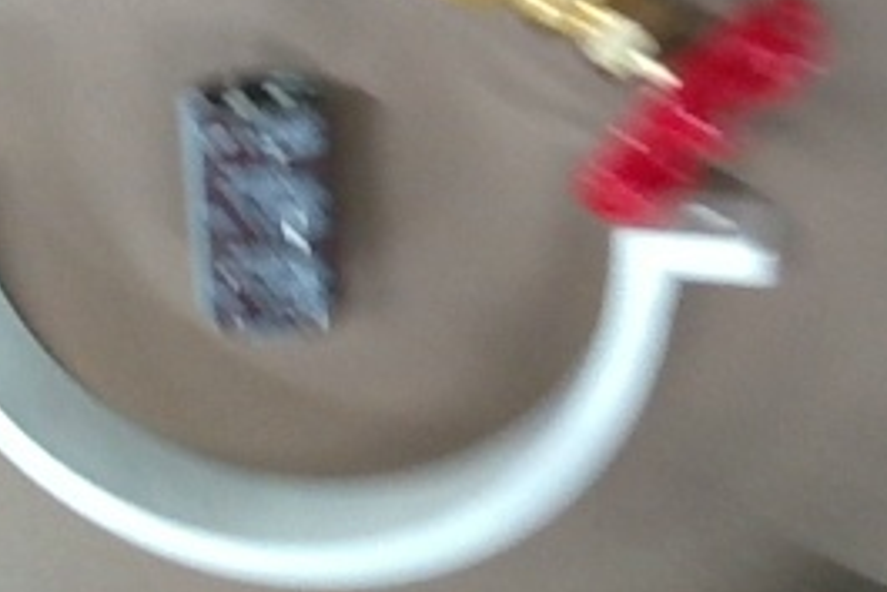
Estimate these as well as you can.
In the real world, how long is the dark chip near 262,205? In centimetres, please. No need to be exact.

roughly 5 cm

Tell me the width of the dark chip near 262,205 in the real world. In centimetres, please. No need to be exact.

roughly 3 cm

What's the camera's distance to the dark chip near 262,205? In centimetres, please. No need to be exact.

roughly 25 cm

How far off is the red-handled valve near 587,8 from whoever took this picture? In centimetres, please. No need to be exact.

roughly 22 cm

